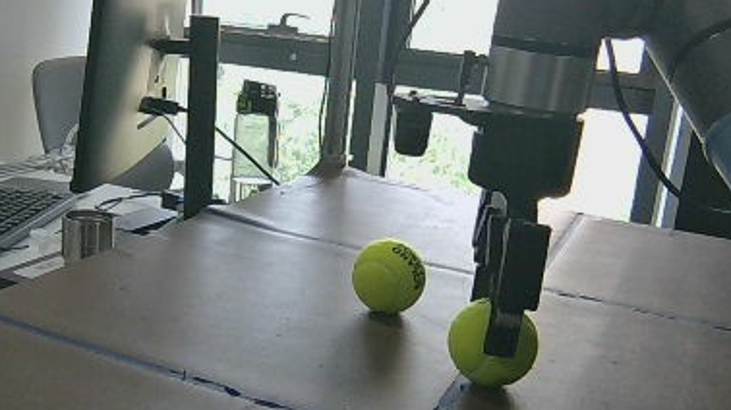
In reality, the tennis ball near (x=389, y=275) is 6.4 cm wide.
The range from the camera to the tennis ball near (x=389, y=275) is 79.9 cm.
